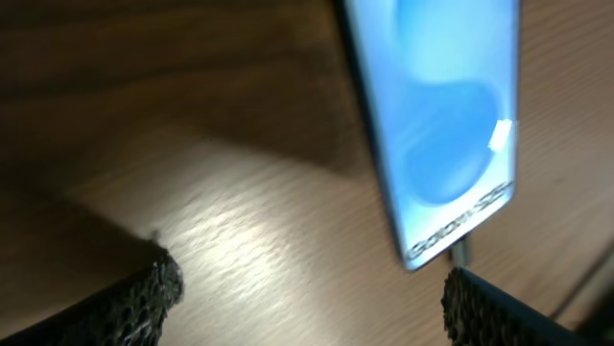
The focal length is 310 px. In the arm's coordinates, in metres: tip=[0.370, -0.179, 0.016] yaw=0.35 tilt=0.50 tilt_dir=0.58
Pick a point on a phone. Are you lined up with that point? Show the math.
Phone: pixel (459, 191)
Going straight down, the gripper lands at: (273, 242)
Offset right in the image ≈ 0.093 m
Offset up in the image ≈ 0.006 m
Image right, in the arm's axes = (cos(yaw), sin(yaw)) = (cos(0.35), sin(0.35)) = (0.939, 0.343)
Image up, in the arm's axes = (-sin(yaw), cos(yaw)) = (-0.343, 0.939)
Move = offset right × image right + offset up × image up = 0.093 × (0.939, 0.343) + 0.006 × (-0.343, 0.939) = (0.085, 0.038) m
New position = tip + move = (0.370, -0.179) + (0.085, 0.038) = (0.455, -0.141) m
Distance to move = √(0.085² + 0.038²) = 0.093 m
Lined up (within 0.02 m)? 0.093 ≥ 0.02, so no
